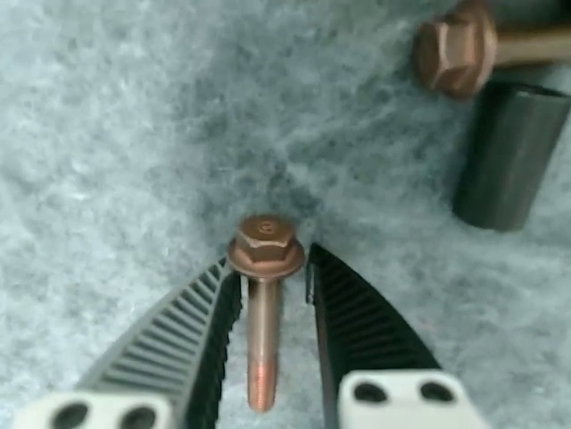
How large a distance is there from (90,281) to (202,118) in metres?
0.068

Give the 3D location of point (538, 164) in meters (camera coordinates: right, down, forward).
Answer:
(0.067, -0.014, 0.106)

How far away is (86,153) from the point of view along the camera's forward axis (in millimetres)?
114

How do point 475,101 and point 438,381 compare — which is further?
point 475,101

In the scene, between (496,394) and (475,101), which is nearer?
(475,101)

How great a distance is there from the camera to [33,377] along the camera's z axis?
0.150 metres

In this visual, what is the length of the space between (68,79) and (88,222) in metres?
0.042

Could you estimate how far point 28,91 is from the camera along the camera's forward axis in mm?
107

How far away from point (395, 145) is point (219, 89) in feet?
0.166

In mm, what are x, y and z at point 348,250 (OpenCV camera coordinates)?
(20, 10, 127)

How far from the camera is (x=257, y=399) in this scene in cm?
13.5

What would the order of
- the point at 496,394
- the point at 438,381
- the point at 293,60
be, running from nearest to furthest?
the point at 438,381
the point at 293,60
the point at 496,394

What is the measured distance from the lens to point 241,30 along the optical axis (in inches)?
3.97

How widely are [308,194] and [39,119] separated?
0.077 m

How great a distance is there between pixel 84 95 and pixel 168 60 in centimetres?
2.5

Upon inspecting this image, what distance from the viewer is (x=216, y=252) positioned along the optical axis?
12.8cm

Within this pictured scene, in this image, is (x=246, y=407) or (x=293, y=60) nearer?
(x=293, y=60)

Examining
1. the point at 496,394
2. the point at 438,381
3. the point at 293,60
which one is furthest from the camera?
the point at 496,394

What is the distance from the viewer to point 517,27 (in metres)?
0.098

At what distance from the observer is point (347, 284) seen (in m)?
0.109

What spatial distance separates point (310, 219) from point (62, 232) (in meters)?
0.077

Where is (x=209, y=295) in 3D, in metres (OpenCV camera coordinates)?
(-0.020, 0.020, 0.106)

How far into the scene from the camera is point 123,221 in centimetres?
12.4
